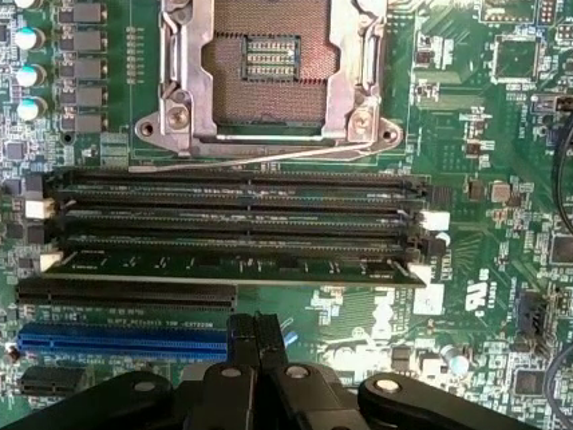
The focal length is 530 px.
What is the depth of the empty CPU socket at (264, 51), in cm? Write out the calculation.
Real span ≈ 8.2 cm
Endpoints: (161, 51), (384, 53)
Span in the image = √((384 - 161)² + (53 - 51)²) = 223 px
Distance = focal length · real span / span in the image = 530 · 8.2 / 223 = 19.5 cm
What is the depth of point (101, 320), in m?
0.22
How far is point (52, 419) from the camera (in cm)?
8.8
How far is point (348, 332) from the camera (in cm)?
21.8
